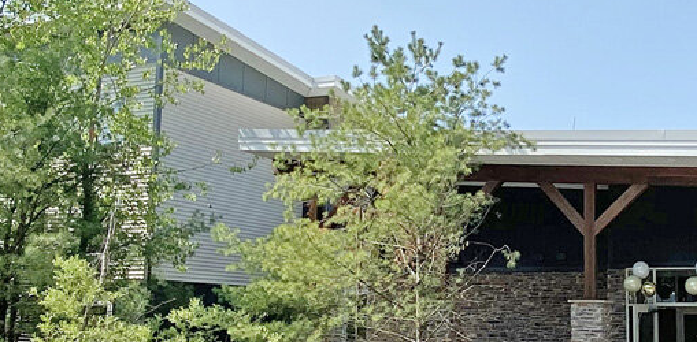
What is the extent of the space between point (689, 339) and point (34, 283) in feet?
38.2

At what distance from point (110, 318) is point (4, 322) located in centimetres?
300

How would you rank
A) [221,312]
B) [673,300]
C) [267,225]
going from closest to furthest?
[221,312]
[673,300]
[267,225]

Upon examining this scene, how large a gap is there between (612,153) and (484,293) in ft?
15.9

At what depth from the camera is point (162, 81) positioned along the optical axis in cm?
1662

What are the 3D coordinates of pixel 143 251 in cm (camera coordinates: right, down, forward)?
(-299, 119, 1463)

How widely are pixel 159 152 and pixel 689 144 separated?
27.6ft

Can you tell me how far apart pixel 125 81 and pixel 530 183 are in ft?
24.3

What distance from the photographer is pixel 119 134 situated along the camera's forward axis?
14.7 m

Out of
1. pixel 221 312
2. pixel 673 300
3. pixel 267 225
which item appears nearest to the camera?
pixel 221 312

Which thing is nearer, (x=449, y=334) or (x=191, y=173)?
(x=449, y=334)

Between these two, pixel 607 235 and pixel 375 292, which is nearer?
pixel 375 292

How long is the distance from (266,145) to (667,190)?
7593 millimetres

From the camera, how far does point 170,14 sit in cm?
1544

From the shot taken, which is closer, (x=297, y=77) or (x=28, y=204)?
(x=28, y=204)

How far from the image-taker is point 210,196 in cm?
1912

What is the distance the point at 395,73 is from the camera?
50.8 ft

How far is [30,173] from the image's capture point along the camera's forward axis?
13193 millimetres

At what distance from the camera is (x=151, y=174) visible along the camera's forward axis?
15.1m

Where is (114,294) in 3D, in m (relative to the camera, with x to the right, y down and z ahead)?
(-2.85, 1.54, 12.31)

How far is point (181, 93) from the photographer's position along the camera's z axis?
1744cm

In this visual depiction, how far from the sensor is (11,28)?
1464cm

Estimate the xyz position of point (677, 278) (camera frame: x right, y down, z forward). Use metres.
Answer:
(6.35, 2.10, 17.43)
